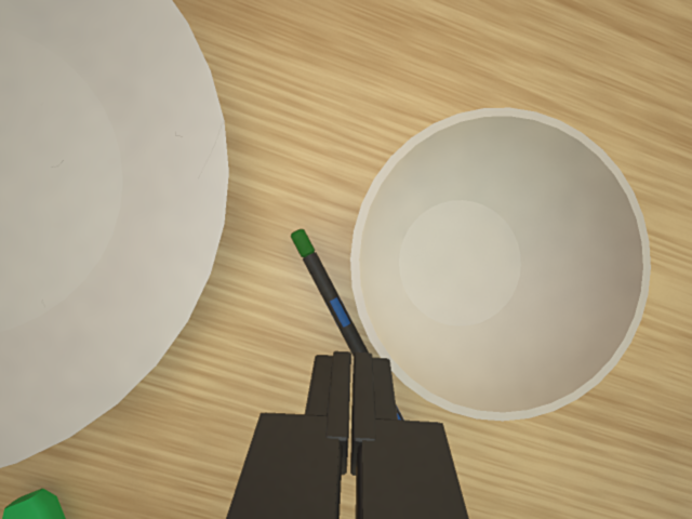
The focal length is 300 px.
Operator: teleop check: sideways distance from claw to the pen?
Robot: 10 mm to the left
Operator: teleop check: sideways distance from claw to the bowl at (501, 264)?
(1) 70 mm to the left
(2) 70 mm to the right
Robot: 2
Operator: teleop check: sideways distance from claw to pixel (8, 345)?
(1) 144 mm to the right
(2) 144 mm to the left
Robot: 2
Operator: teleop check: sideways distance from claw to pixel (597, 486)?
(1) 124 mm to the right
(2) 124 mm to the left
Robot: 1
Operator: teleop check: sideways distance from claw to pixel (416, 372)?
(1) 25 mm to the right
(2) 25 mm to the left
Robot: 1
Operator: how much further does the gripper need to advance to be level with the bowl at (501, 264)
(1) 79 mm
(2) 113 mm
(3) 55 mm
Robot: 3
